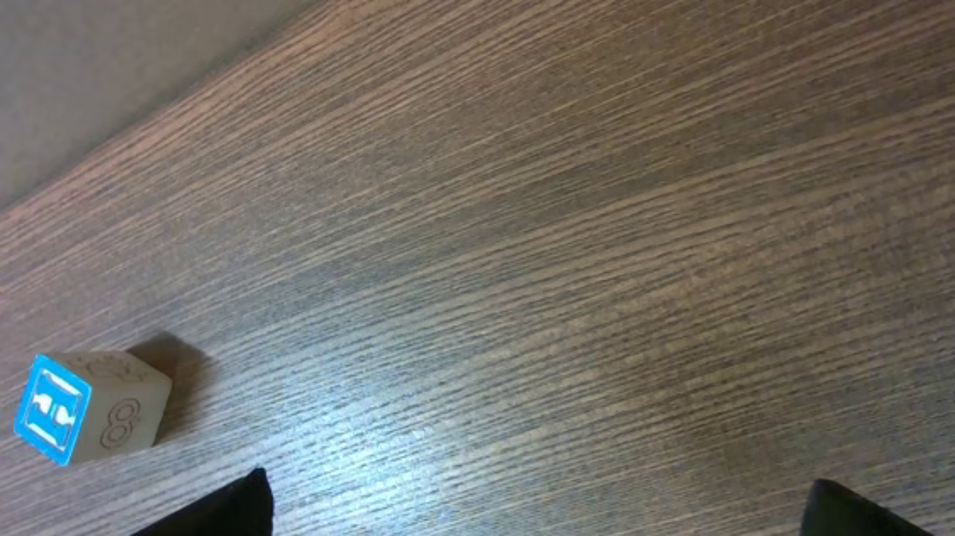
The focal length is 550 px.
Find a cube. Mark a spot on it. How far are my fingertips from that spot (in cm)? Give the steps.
Where the fingertips would meet: at (536, 505), depth ≈ 9.5 cm
Cube: at (89, 416), depth ≈ 17.7 cm
Ahead = object depth − fingertip depth = 17.7 − 9.5 = 8.2 cm
Right of the fingertips ≈ -14.5 cm
Down from the fingertips ≈ 0.2 cm
Distance = √(ahead² + right² + down²) = √(8.2² + (-14.5)² + 0.2²) = 16.7 cm
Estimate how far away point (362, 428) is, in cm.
18.2
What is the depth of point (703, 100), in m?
0.158
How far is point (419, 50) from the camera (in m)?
0.183
